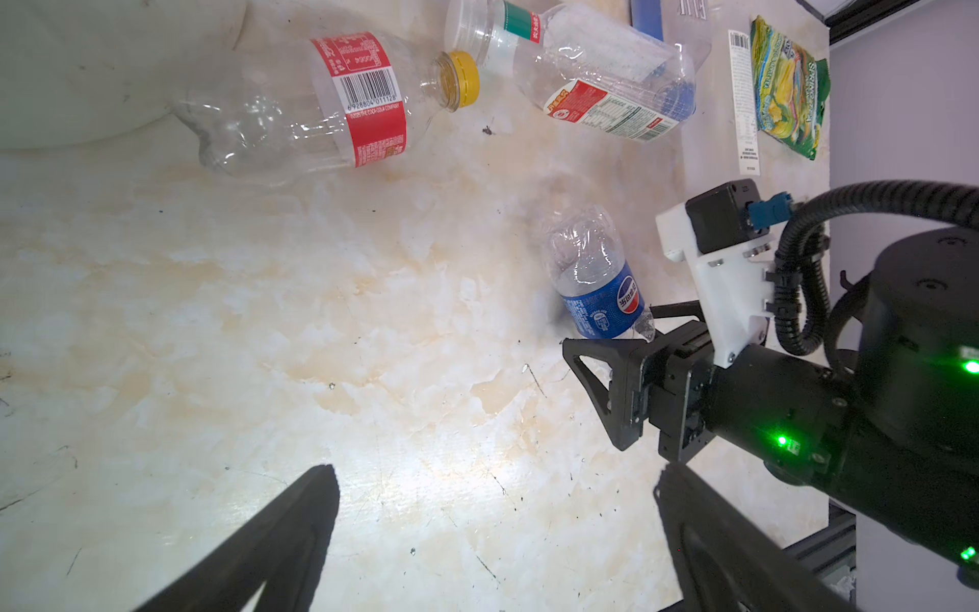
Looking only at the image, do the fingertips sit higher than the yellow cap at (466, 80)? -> No.
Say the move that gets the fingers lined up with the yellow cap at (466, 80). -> The move is 0.015 m left and 0.103 m up.
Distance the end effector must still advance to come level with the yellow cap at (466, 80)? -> 0.190 m or so.
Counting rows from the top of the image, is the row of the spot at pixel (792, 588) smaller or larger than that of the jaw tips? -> The row number is larger for the spot at pixel (792, 588).
